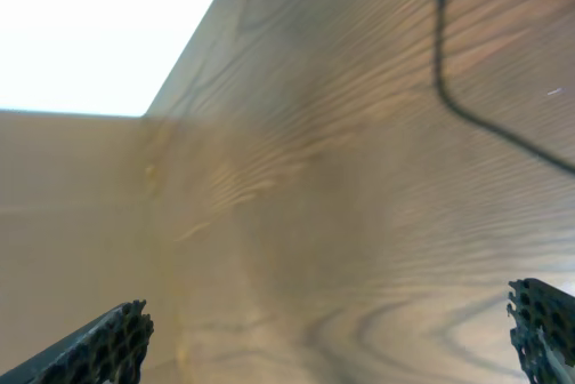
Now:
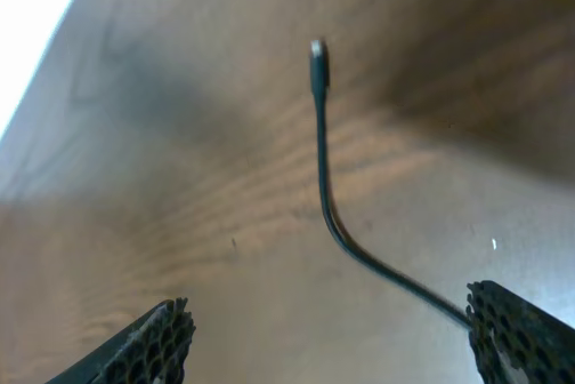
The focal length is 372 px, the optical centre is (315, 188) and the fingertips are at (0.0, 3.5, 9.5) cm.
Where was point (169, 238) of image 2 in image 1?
[313, 119]
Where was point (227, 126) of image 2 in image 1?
[366, 31]
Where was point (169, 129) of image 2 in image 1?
[320, 40]
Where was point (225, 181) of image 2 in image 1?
[361, 72]
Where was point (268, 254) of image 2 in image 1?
[391, 120]
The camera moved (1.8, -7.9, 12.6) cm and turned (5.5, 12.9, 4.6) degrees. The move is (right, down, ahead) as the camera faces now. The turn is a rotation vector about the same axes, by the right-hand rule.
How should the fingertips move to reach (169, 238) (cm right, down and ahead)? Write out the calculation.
Same point in image 1: (313, 119)
Lens distortion: small
With the camera's turn undone = (313, 119) rotated by (-5.5, -12.9, -4.6) degrees = (224, 158)
Disparity in y = 158 - 238 = -80 px
Pixels from centre = 158 - 188 = -30 px
Depth = (focal length * move down - pixels from centre * move ahead) / disparity = (372 * (-7.9) - (-30) * 12.6) / (-80) = (-2938.8 - (-378)) / (-80) = -2560.8 / (-80) = 32.0 cm
Right of the camera = (x - centre x) * depth / focal length = (169 - 315) * 32.0 / 372 = -12.6 cm
Down from the camera = (y - centre y) * depth / focal length = (238 - 188) * 32.0 / 372 = 4.3 cm
From the fingertips = (right, down, depth) - fingertips = (-12.6, 4.3, 32.0) - (0.0, 3.5, 9.5) = (-12.6, 0.8, 22.5) cm
Between the fingers? no
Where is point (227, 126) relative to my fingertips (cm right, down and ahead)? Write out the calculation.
Same point in image 1: (366, 31)
Lens distortion: small
With the camera's turn undone = (366, 31) rotated by (-5.5, -12.9, -4.6) degrees = (271, 72)
Disparity in y = 72 - 126 = -54 px
Pixels from centre = 72 - 188 = -116 px
Depth = (focal length * move down - pixels from centre * move ahead) / disparity = (372 * (-7.9) - (-116) * 12.6) / (-54) = (-2938.8 - (-1461.6)) / (-54) = -1477.2 / (-54) = 27.4 cm
Right of the camera = (x - centre x) * depth / focal length = (227 - 315) * 27.4 / 372 = -6.5 cm
Down from the camera = (y - centre y) * depth / focal length = (126 - 188) * 27.4 / 372 = -4.6 cm
From the fingertips = (right, down, depth) - fingertips = (-6.5, -4.6, 27.4) - (0.0, 3.5, 9.5) = (-6.5, -8.1, 17.9) cm
Between the fingers? no
